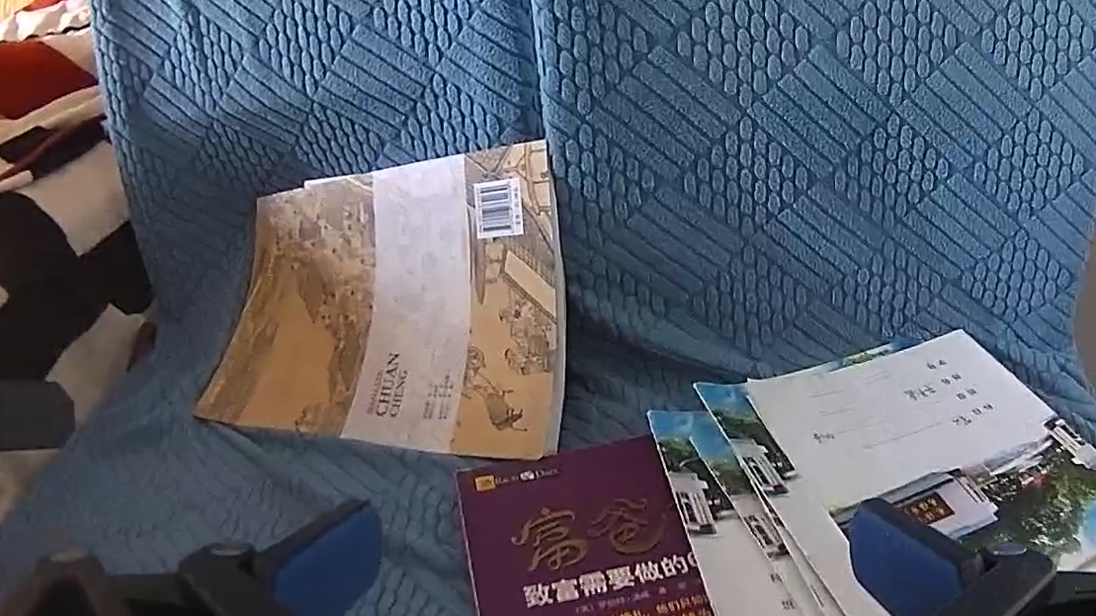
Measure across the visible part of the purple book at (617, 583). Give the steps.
Real size ≈ 10.0 cm
Opposite edges: (477, 610), (696, 568)
Apparent size = √((696 − 477)² + (610 − 568)²) = 223 px
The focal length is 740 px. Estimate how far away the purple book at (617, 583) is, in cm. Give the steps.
Distance from the camera = focal length × real size ÷ apparent size = 740 × 10.0 ÷ 223 = 33.2 cm
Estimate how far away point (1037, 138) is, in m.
0.387
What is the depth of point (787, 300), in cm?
45.4
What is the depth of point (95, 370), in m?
0.464
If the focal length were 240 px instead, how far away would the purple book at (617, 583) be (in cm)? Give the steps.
Distance from the camera = focal length × real size ÷ apparent size = 240 × 10.0 ÷ 223 = 10.8 cm
